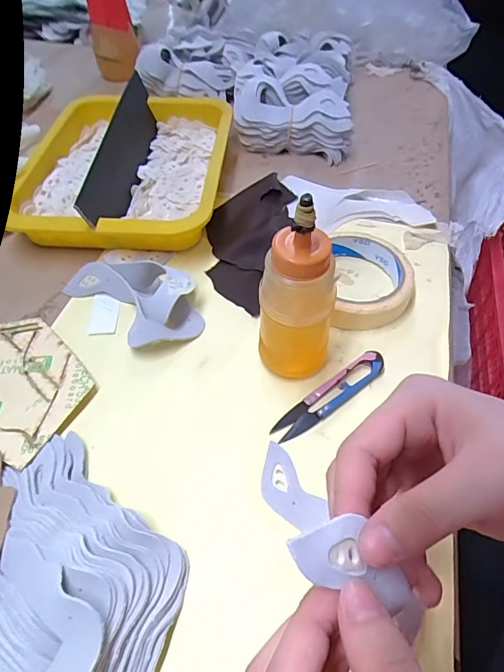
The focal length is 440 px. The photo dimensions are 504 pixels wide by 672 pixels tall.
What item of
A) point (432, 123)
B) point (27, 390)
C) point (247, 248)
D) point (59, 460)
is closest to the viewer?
point (59, 460)

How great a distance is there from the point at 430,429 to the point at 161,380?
0.678 feet

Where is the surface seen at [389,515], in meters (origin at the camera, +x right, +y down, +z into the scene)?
(0.049, 0.064, 0.157)

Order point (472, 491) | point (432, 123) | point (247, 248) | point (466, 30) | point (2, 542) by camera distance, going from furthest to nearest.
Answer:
point (466, 30), point (432, 123), point (247, 248), point (2, 542), point (472, 491)

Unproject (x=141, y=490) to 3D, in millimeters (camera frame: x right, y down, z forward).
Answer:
(-71, 99, 281)

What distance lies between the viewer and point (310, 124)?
1.613 ft

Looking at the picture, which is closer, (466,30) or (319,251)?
(319,251)

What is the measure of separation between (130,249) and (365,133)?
32.5 cm

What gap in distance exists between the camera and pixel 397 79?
0.648 metres

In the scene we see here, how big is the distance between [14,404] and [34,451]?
0.045 meters

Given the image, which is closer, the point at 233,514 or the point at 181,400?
the point at 233,514

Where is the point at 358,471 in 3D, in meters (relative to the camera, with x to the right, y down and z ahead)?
(0.042, 0.054, 0.174)

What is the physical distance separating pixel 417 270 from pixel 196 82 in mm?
385

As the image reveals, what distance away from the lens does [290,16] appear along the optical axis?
697mm

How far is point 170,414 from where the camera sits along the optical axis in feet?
1.041

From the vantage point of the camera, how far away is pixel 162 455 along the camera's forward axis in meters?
0.297

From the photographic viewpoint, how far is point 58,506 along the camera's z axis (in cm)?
26.0

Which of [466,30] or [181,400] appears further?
[466,30]

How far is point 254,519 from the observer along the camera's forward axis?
271 mm

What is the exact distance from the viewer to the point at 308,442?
0.981 feet

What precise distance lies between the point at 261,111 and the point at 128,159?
0.162m

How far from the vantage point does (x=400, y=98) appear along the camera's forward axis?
606mm

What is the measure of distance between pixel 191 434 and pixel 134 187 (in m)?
0.266
